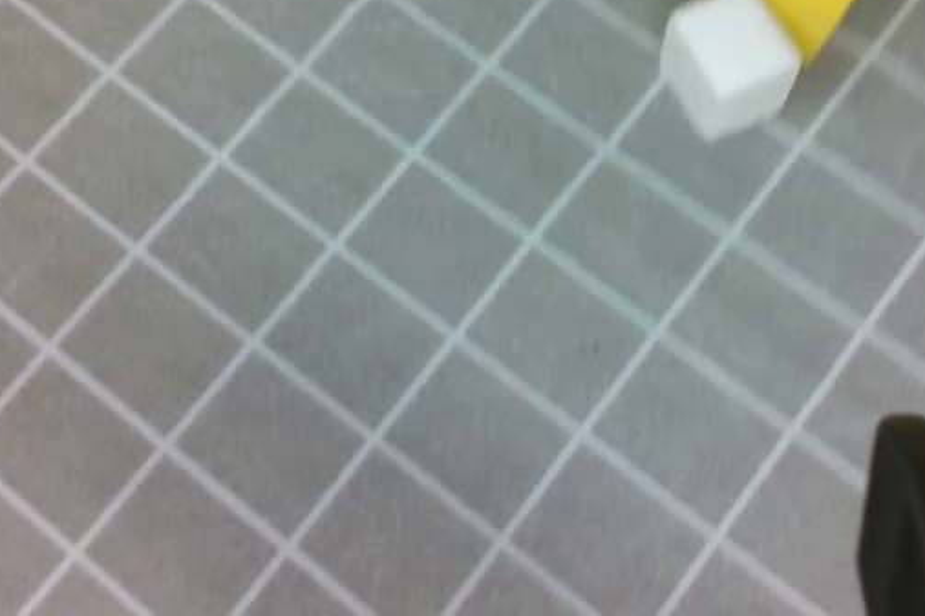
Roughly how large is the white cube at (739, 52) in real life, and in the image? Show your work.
Physical size ≈ 4.1 cm
Opposite edges: (675, 92), (781, 28)
Apparent size = √((781 − 675)² + (92 − 28)²) = 124 px
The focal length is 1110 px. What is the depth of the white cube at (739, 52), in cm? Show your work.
Distance from the camera = focal length × physical size / apparent size = 1110 × 4.1 / 124 = 36.7 cm
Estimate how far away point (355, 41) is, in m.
0.374
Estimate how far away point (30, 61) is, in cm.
37.3
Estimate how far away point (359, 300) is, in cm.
35.2
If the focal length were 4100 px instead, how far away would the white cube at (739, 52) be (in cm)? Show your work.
Distance from the camera = focal length × physical size / apparent size = 4100 × 4.1 / 124 = 135.6 cm
